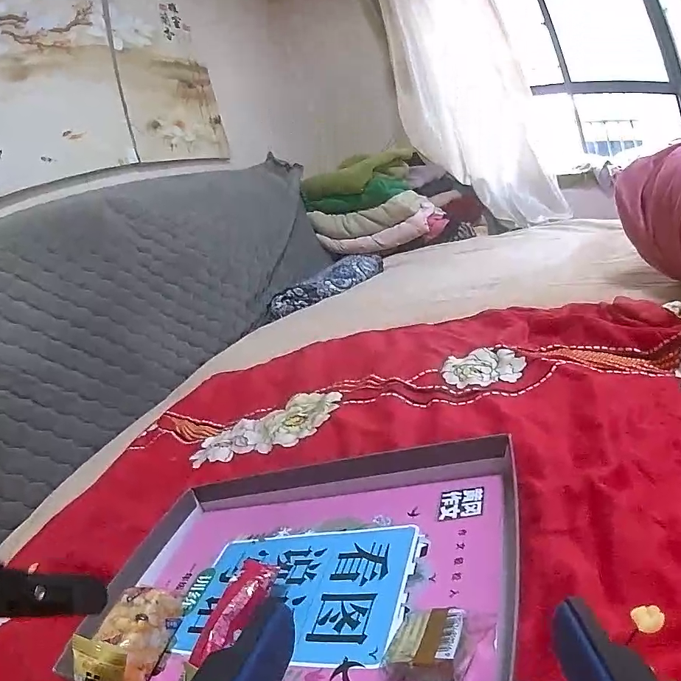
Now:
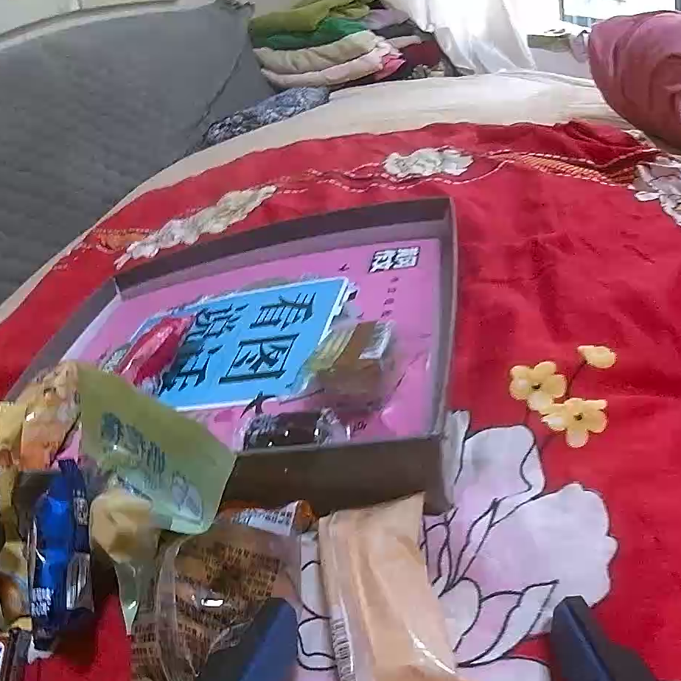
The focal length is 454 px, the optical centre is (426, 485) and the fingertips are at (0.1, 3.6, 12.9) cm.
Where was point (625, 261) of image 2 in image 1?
[678, 483]
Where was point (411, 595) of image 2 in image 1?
out of view
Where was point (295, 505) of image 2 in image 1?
out of view
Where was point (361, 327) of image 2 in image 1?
[434, 615]
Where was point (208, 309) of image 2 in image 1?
[288, 548]
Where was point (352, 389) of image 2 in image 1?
out of view
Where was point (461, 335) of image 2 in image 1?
[525, 599]
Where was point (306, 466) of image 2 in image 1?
out of view
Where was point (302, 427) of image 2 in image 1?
out of view
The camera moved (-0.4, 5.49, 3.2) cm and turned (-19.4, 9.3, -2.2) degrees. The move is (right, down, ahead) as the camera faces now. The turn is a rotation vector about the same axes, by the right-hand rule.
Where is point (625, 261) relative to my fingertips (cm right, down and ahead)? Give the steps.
Same point in image 1: (678, 483)
Lens distortion: too large to triangulate
Estimated depth: about 24.2 cm
Right of the camera: about 12.6 cm
Down from the camera: about -14.2 cm
From the fingertips = (right, down, depth) - fingertips = (12.6, -14.2, 24.2) - (0.1, 3.6, 12.9) = (12.5, -17.8, 11.3) cm
If I closed now, would that point be between the fingertips? no
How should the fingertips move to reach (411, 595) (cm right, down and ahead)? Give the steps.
Same point in image 1: out of view, so can't triangulate
Estimated depth: about 12.0 cm
Right of the camera = (x - centre x) * depth / focal length = (411 - 426) * 12.0 / 454 = -0.4 cm
Down from the camera = (y - centre y) * depth / focal length = (595 - 485) * 12.0 / 454 = 2.9 cm
From the fingertips = (right, down, depth) - fingertips = (-0.4, 2.9, 12.0) - (0.1, 3.6, 12.9) = (-0.5, -0.7, -0.9) cm
If I closed now, would that point be between the fingertips? yes
